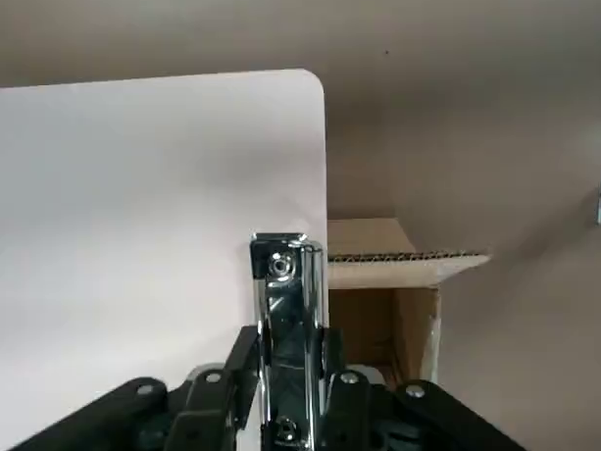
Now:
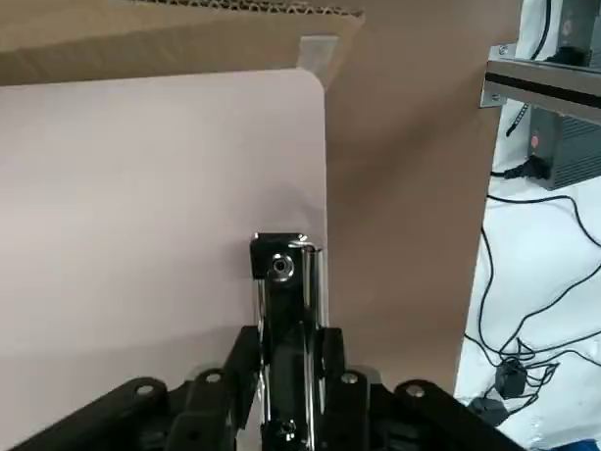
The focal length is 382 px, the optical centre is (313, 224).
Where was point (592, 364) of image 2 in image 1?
out of view
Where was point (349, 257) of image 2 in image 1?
[469, 365]
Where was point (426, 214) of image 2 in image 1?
[549, 324]
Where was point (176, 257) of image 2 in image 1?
hidden
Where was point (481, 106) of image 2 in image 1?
[599, 222]
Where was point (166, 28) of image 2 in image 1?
[362, 277]
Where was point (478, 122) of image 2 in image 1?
[598, 236]
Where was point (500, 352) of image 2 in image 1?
out of view
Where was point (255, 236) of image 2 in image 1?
moved
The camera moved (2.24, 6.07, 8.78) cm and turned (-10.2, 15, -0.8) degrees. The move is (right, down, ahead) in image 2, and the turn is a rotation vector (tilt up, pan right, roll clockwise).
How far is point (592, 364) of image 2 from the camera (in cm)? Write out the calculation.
Same point in image 1: out of view, so can't triangulate
Estimated depth: about 89.6 cm
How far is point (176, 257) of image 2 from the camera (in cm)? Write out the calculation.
Same point in image 1: hidden, so can't triangulate
Estimated depth: about 14.7 cm
